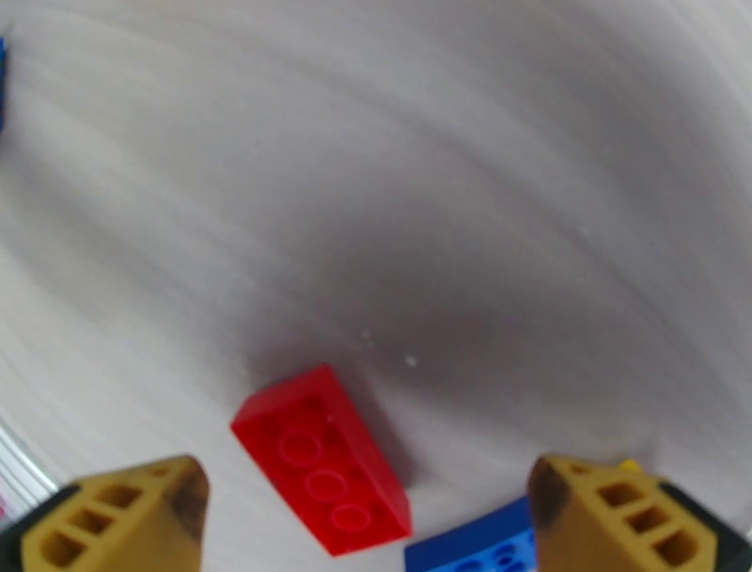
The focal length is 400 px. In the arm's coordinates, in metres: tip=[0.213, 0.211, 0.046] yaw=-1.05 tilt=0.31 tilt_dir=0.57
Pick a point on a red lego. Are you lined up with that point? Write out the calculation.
Red lego: at (301, 430)
Going straight down, the gripper lands at: (380, 416)
Error right in the image ≈ -0.022 m
Error up in the image ≈ 0.006 m, after correcting for the viewing angle (in raw pixels, the point is below the landing spot)
Image right, in the arm's axes = (cos(yaw), sin(yaw)) = (cos(-1.05), sin(-1.05)) = (0.498, -0.867)
Image up, in the arm's axes = (-sin(yaw), cos(yaw)) = (0.867, 0.498)
Move = error right × image right + error up × image up = -0.022 × (0.498, -0.867) + 0.006 × (0.867, 0.498) = (-0.006, 0.022) m
Goal = tip + move = (0.213, 0.211) + (-0.006, 0.022) = (0.207, 0.233) m
Length of the move = √((-0.006)² + 0.022²) = 0.023 m
Lined up (within 0.02 m)? 0.023 ≥ 0.02, so no
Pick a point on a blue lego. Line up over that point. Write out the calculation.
Blue lego: at (497, 543)
Going straight down, the gripper lands at: (380, 416)
Error right in the image ≈ 0.045 m
Error up in the image ≈ -0.051 m
Image right, in the arm's axes = (cos(yaw), sin(yaw)) = (cos(-1.05), sin(-1.05)) = (0.498, -0.867)
Image up, in the arm's axes = (-sin(yaw), cos(yaw)) = (0.867, 0.498)
Move = error right × image right + error up × image up = 0.045 × (0.498, -0.867) + (-0.051) × (0.867, 0.498) = (-0.022, -0.064) m
Goal = tip + move = (0.213, 0.211) + (-0.022, -0.064) = (0.191, 0.147) m
Length of the move = √((-0.022)² + (-0.064)²) = 0.068 m
Already lined up (within 0.02 m)? 0.068 ≥ 0.02, so no
